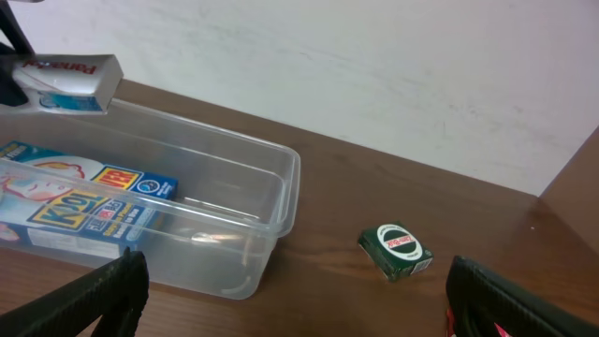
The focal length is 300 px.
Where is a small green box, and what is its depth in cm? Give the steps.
Pixel: (402, 257)
Edges: (378, 227), (414, 272)
Size in pixels = √((414 − 378)² + (272 − 227)²) = 58 px
Real size ≈ 6.3 cm
Depth = focal length × real size ÷ size in pixels = 300 × 6.3 ÷ 58 = 32.6 cm
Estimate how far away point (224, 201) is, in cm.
35.2
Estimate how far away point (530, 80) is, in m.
0.542
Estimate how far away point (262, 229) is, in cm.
21.8
